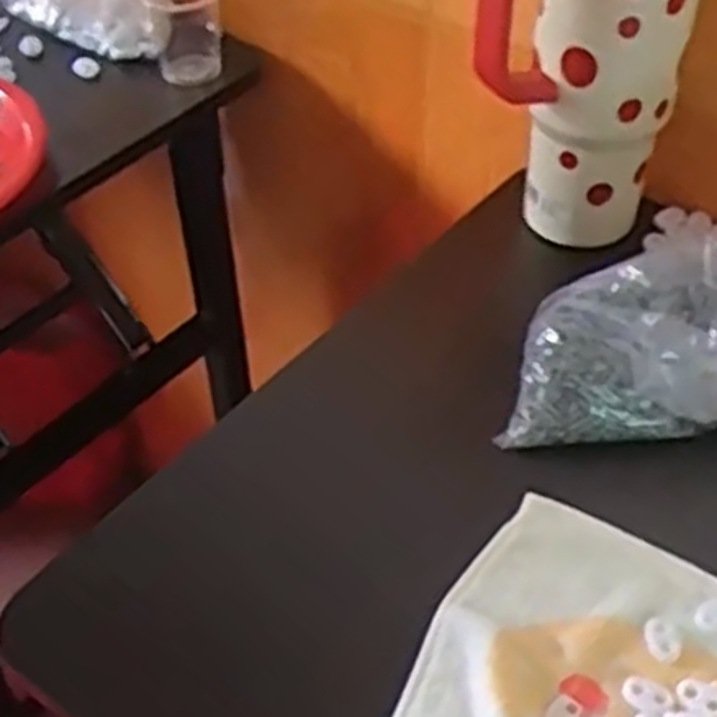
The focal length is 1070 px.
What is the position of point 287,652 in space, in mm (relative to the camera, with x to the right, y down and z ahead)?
(-52, 213, 758)

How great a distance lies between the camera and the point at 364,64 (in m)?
0.93

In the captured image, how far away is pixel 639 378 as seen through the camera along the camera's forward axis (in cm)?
55.7

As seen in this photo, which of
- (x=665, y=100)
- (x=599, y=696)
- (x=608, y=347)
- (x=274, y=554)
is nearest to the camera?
(x=599, y=696)

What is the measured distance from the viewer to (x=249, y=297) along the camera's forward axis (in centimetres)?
104.9

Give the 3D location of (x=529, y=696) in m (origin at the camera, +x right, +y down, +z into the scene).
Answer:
(0.074, 0.146, 0.452)

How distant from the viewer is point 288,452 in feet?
2.27

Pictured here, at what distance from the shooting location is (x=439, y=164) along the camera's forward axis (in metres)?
0.87

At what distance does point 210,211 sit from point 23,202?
249 millimetres

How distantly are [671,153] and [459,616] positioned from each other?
0.40 metres

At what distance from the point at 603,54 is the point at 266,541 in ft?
1.20

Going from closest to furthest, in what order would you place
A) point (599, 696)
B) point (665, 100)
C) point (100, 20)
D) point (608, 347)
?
point (599, 696) < point (608, 347) < point (665, 100) < point (100, 20)

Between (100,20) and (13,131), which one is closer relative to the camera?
(13,131)

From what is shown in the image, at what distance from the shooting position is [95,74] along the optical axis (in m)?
0.92

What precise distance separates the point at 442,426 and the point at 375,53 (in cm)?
35.2

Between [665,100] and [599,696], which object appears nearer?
[599,696]

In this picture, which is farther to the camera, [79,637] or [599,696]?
[79,637]

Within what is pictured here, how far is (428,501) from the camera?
0.76 meters

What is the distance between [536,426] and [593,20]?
22.2 centimetres

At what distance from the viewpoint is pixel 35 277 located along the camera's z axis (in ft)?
4.76

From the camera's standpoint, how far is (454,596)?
19.74 inches

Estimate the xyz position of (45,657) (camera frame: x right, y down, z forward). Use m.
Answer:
(-0.207, 0.198, 0.691)

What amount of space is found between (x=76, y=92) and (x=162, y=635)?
0.47 m
